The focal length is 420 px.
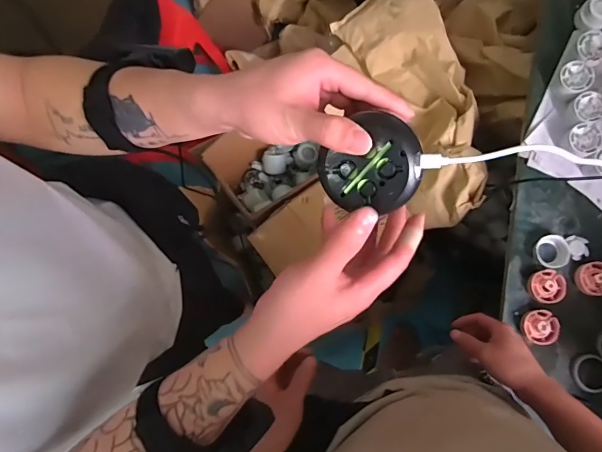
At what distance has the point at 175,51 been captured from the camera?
39.1cm

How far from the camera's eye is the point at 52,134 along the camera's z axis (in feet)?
1.281

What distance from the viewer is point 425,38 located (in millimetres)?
887

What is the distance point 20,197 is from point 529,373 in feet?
1.769

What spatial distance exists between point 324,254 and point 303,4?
132.0 cm

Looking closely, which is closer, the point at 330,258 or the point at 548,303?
the point at 330,258

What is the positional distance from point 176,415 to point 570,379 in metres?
0.619

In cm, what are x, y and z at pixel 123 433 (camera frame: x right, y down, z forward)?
(-13.0, 15.4, 32.0)

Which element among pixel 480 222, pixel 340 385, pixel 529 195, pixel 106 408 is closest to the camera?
pixel 106 408

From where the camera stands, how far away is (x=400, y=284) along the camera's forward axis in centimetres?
108.5

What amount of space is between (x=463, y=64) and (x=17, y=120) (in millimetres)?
867

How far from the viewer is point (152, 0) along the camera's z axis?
3.192 ft

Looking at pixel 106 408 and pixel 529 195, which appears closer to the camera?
pixel 106 408

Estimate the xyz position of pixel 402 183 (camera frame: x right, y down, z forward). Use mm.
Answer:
(73, -30, 288)

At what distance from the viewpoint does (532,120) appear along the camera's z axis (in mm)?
708

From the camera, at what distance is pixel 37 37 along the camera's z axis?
789 millimetres

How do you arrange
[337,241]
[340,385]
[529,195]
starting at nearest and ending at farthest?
1. [337,241]
2. [340,385]
3. [529,195]

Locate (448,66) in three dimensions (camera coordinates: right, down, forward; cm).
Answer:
(31.7, -33.9, 86.3)

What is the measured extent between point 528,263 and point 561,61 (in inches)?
14.58

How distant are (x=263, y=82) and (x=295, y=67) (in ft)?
0.090

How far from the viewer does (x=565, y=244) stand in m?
0.654

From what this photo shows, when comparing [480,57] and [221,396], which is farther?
[480,57]

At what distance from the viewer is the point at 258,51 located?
1427mm
